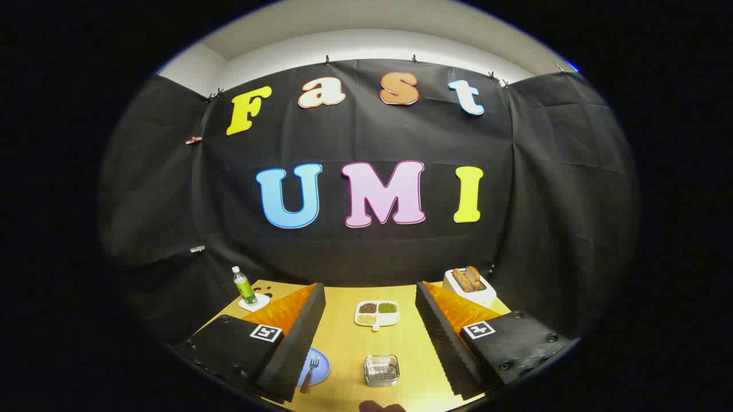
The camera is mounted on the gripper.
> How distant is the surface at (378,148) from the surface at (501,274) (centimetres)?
109.2
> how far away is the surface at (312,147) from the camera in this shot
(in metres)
0.767
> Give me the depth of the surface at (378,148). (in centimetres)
79.0
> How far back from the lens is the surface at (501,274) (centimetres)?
90.3
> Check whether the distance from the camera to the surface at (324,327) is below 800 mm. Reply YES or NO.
YES.
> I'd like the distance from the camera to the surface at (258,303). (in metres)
0.608
